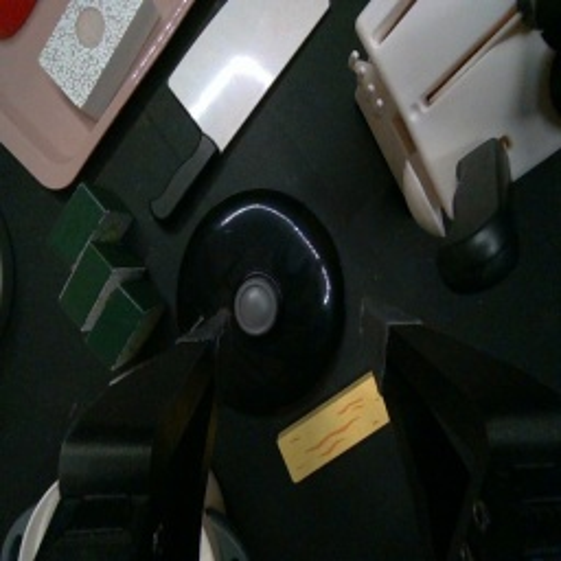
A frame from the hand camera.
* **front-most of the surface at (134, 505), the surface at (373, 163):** The surface at (134, 505).
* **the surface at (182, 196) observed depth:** 8.4 inches.
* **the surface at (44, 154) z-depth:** 9.0 inches.
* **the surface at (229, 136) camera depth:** 8.7 inches.
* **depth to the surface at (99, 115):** 8.7 inches.
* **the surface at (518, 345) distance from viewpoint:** 8.3 inches.
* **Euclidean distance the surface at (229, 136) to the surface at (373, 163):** 3.7 inches.
